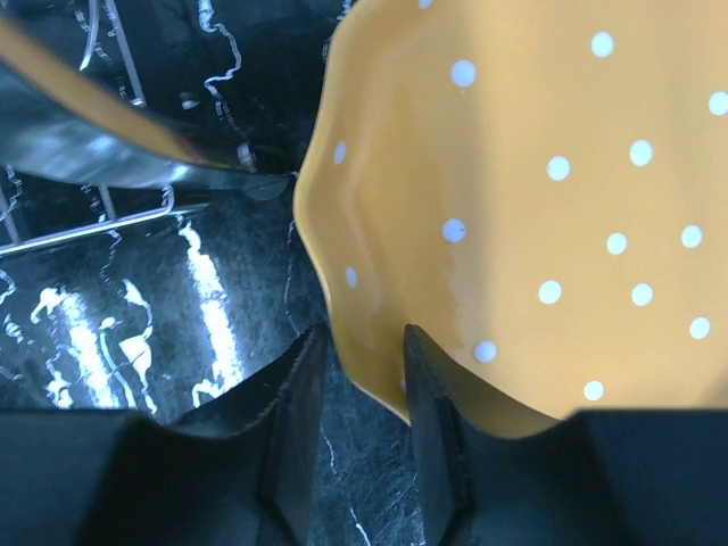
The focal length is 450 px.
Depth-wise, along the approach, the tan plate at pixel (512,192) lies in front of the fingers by 0.056 m.
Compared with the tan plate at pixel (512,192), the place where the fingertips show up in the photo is lower.
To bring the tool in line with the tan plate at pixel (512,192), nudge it right.
